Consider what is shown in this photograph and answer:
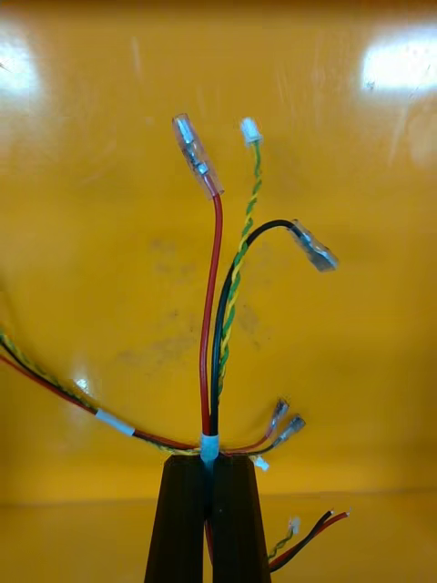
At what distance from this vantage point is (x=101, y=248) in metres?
0.164

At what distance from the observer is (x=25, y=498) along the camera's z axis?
0.727 feet

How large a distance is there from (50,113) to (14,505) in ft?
0.749

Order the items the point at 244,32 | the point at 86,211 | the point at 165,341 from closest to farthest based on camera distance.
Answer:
the point at 244,32
the point at 86,211
the point at 165,341

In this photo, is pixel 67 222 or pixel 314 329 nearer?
pixel 67 222

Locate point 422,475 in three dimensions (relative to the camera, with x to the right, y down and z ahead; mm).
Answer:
(138, 120, 231)

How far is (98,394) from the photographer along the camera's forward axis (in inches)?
7.66

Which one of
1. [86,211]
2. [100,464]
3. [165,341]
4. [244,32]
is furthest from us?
[100,464]

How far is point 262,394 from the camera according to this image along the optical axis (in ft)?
0.655

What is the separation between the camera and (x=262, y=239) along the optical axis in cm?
16.6

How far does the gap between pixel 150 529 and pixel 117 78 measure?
0.239m

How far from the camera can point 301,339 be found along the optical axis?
0.614 feet

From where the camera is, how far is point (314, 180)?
0.157 metres

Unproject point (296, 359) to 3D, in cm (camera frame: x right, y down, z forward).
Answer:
(4.6, 3.6, 19.2)

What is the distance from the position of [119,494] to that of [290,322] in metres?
0.153

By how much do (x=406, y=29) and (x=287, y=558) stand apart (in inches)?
10.42

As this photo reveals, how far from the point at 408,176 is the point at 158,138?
110mm

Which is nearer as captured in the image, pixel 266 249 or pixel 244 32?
pixel 244 32

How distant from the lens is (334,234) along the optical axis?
0.166 m

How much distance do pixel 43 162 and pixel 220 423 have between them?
16.0 cm

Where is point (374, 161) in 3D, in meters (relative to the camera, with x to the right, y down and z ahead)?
(0.071, -0.056, 0.155)

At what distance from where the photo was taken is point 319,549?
0.208 metres

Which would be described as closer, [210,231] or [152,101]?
[152,101]
